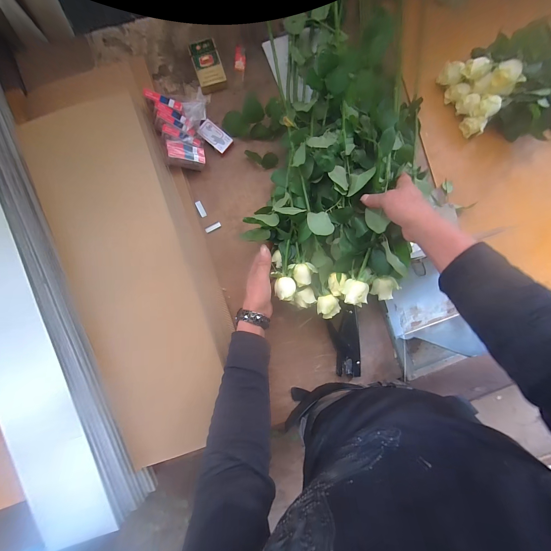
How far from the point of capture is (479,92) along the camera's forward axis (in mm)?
528

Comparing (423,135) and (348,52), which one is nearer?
(348,52)

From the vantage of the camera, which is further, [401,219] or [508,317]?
[401,219]

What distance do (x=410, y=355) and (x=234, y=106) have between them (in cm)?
67.9

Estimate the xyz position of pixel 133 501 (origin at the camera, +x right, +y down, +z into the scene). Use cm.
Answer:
(-26.3, 42.0, 45.4)

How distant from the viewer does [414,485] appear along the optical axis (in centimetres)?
19.5

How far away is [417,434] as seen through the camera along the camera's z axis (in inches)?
10.34

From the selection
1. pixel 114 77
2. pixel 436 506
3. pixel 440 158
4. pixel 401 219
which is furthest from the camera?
pixel 440 158

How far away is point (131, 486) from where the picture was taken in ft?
1.506

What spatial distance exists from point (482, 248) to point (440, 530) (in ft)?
0.943

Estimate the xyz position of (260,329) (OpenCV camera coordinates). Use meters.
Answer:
(-0.027, 0.093, 0.422)

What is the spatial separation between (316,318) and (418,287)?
23.4 centimetres

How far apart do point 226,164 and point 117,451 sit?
0.603 metres

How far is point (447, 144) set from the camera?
558mm

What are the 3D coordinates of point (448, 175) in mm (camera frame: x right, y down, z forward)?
(394, -227, 556)

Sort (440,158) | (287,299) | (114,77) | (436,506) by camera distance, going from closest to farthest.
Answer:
(436,506), (287,299), (114,77), (440,158)

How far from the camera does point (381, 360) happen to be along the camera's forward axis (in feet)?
1.840

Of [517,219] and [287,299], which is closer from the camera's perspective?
[287,299]

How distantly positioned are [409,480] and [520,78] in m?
0.716

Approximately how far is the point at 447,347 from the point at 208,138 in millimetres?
675

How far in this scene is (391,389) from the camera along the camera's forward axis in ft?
1.267

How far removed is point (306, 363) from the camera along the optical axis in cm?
55.1

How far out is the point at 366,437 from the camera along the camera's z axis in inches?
11.11
